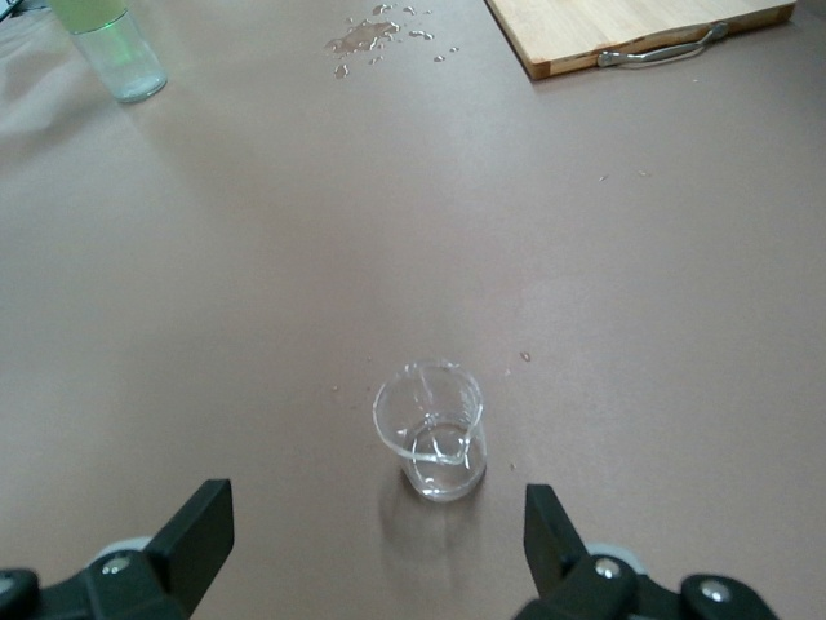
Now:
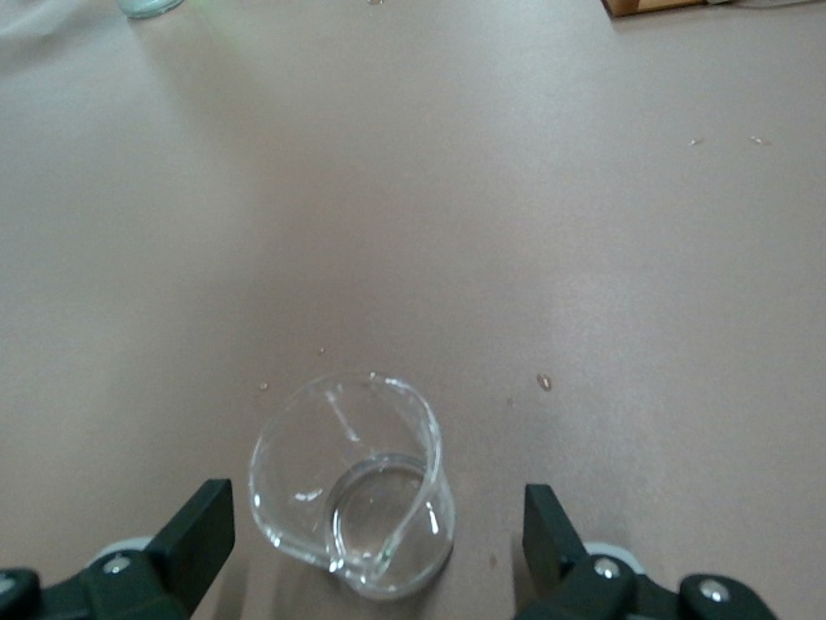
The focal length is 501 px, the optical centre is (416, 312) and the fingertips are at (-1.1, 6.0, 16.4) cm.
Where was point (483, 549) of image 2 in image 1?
[505, 461]
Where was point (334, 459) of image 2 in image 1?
[417, 411]
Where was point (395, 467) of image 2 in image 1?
[442, 422]
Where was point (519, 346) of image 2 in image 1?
[505, 335]
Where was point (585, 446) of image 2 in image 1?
[557, 391]
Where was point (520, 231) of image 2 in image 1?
[492, 256]
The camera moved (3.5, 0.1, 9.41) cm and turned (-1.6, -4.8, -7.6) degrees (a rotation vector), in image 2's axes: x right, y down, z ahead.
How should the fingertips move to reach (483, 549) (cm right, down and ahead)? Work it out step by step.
Same point in image 1: (505, 461)
Lens distortion: small
Without the rotation = (505, 461) rotated by (1.6, 4.8, 7.6) degrees = (528, 462)
Shift in y = 462 - 549 = -87 px
Pixels from centre = 462 - 312 = 150 px
Depth = (focal length · move down - pixels from centre · move ahead) / shift = (501 · 0.1 - 150 · 9.41) / (-87) = (50.1 - 1411.5) / (-87) = -1361.4 / (-87) = 15.6 cm
Right of the camera = (x - centre x) · depth / focal length = (483 - 416) · 15.6 / 501 = 2.1 cm
Down from the camera = (y - centre y) · depth / focal length = (549 - 312) · 15.6 / 501 = 7.4 cm
From the fingertips = (right, down, depth) - fingertips = (2.1, 7.4, 15.6) - (-1.1, 6.0, 16.4) = (3.2, 1.4, -0.8) cm
If I closed now, would that point be between the fingertips? maybe
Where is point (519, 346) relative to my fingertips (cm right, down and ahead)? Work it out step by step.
Same point in image 1: (505, 335)
Lens distortion: small
Without the rotation = (505, 335) rotated by (1.6, 4.8, 7.6) degrees = (546, 336)
Shift in x = 546 - 519 = 27 px
Pixels from centre = 546 - 416 = 130 px
Depth = (focal length · move right - pixels from centre · move ahead) / shift = (501 · 3.5 - 130 · 9.41) / 27 = (1753.5 - 1223.3) / 27 = 530.2 / 27 = 19.6 cm
Right of the camera = (x - centre x) · depth / focal length = (519 - 416) · 19.6 / 501 = 4.0 cm
Down from the camera = (y - centre y) · depth / focal length = (346 - 312) · 19.6 / 501 = 1.3 cm
From the fingertips = (right, down, depth) - fingertips = (4.0, 1.3, 19.6) - (-1.1, 6.0, 16.4) = (5.1, -4.7, 3.2) cm
If I closed now, would that point be between the fingertips? no
